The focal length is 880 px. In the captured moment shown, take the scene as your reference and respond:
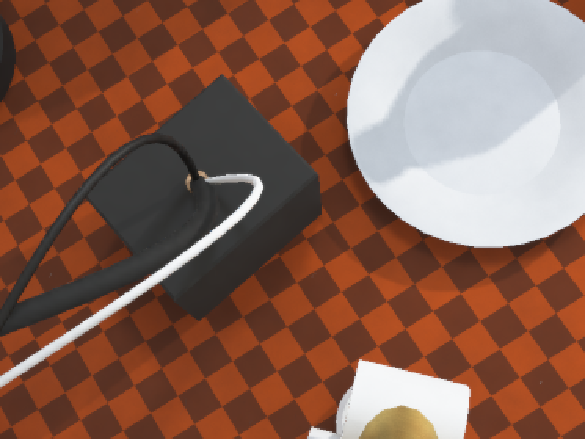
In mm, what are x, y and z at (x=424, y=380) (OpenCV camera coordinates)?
(67, 82, 454)

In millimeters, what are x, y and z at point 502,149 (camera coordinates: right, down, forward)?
(153, -51, 658)

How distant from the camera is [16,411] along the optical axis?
0.634 m

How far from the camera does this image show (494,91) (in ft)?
2.194

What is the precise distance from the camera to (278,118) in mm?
677

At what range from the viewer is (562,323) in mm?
630

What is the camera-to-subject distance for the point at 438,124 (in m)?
0.665

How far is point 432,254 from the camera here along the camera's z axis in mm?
646

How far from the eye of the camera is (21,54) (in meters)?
0.701

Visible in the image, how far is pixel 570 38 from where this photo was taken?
662mm

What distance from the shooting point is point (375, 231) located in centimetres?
65.2

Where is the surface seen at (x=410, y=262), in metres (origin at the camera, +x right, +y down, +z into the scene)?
(0.085, 0.031, 0.646)
